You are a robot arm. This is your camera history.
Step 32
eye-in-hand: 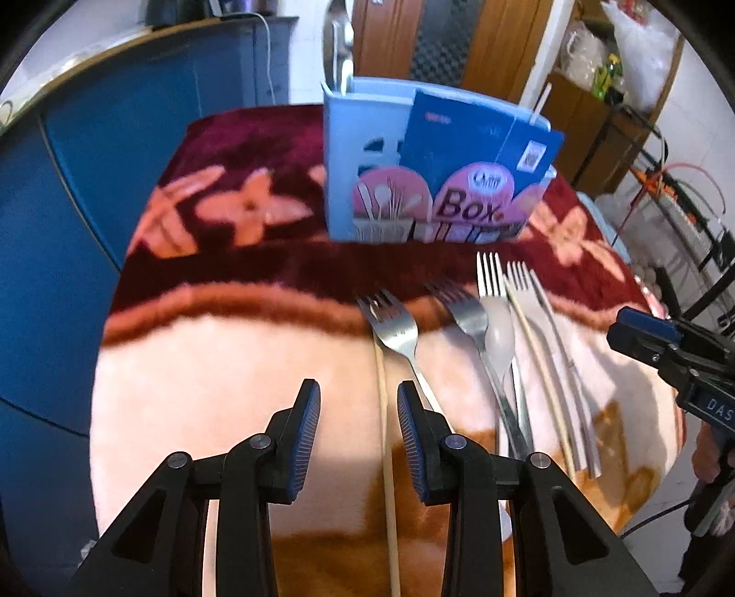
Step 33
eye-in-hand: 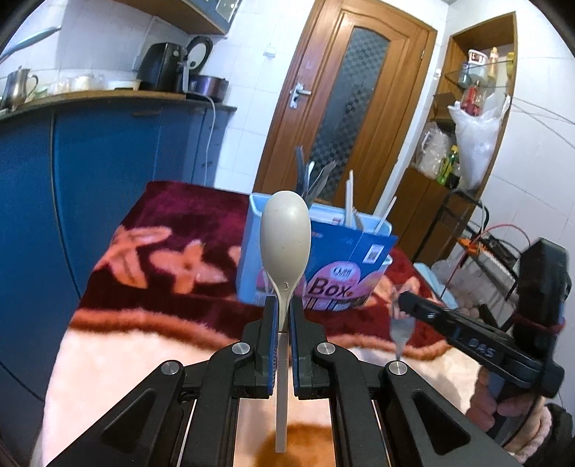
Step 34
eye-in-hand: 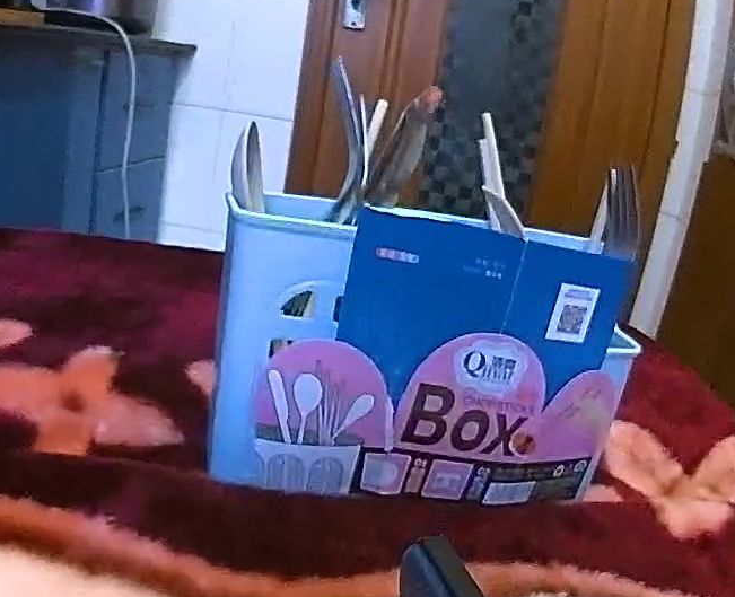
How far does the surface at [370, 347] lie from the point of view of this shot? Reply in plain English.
I'd say 260 millimetres.
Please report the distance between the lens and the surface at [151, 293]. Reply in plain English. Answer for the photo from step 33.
The surface at [151, 293] sits about 212 millimetres away.
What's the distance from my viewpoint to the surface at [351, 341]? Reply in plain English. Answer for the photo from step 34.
259 millimetres, roughly.
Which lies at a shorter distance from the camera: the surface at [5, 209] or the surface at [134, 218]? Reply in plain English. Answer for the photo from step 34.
That would be the surface at [5, 209].
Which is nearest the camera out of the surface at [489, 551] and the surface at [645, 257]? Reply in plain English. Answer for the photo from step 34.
The surface at [489, 551], it seems.
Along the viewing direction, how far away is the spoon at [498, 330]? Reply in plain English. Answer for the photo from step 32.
About 165 millimetres.
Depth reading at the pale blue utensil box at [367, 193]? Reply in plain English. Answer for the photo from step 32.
Estimated at 169 millimetres.
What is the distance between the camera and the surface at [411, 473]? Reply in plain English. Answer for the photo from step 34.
Approximately 279 millimetres.
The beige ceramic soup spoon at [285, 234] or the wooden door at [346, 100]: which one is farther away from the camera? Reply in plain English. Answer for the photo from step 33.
The wooden door lies farther out.
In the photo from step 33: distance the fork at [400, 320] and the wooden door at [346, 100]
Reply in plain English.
Approximately 1431 millimetres.
